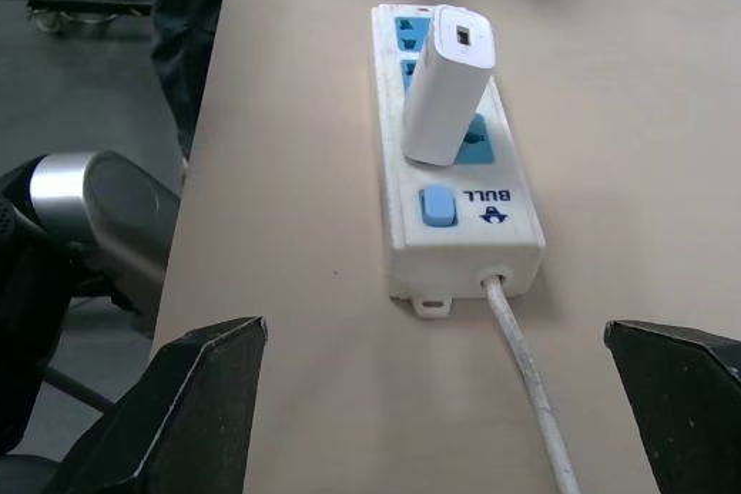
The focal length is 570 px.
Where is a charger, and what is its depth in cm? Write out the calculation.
Pixel: (448, 86)
Opposite edges: (425, 162), (471, 11)
Span in pixels = √((471 - 425)² + (162 - 11)²) = 158 px
Physical span ≈ 5.7 cm
Depth = focal length · physical span / span in pixels = 570 · 5.7 / 158 = 20.6 cm
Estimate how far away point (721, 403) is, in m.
0.07
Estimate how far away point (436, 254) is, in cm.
20.8
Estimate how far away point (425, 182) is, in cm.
22.2
